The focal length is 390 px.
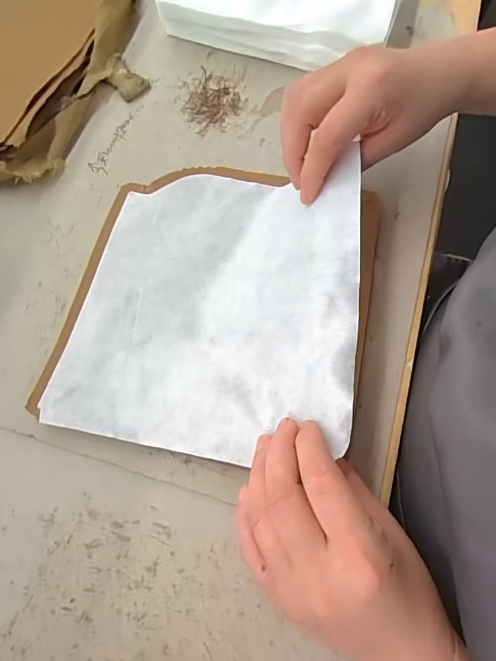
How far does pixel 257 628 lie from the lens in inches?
9.39

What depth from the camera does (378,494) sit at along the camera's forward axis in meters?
0.260

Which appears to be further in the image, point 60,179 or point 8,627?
point 60,179

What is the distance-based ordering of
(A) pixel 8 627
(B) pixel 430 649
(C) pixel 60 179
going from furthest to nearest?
(C) pixel 60 179, (A) pixel 8 627, (B) pixel 430 649

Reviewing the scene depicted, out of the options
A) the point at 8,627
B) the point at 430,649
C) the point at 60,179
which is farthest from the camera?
the point at 60,179

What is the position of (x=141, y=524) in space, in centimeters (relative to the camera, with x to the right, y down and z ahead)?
(-7.0, 12.8, 25.6)

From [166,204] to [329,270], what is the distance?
0.515 feet

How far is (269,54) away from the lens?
369 millimetres

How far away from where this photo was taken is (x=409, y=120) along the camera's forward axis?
10.33 inches

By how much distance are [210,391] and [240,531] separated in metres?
0.089

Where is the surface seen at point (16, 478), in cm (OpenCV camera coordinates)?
(-15.7, 10.0, 26.4)

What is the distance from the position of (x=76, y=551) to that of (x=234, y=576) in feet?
0.339

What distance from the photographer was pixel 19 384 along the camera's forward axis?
28.1 centimetres

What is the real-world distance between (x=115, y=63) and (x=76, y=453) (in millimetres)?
347

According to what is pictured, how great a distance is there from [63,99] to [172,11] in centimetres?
13.1

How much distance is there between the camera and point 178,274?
310 mm

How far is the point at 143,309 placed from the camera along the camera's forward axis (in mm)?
301

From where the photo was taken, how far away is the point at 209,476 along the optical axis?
26.4 centimetres

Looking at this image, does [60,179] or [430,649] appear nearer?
[430,649]

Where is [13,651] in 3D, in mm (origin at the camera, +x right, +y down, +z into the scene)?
(-142, 194, 236)

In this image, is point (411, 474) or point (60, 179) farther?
point (60, 179)

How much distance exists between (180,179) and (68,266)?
0.119 m

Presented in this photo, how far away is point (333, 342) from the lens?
9.65 inches
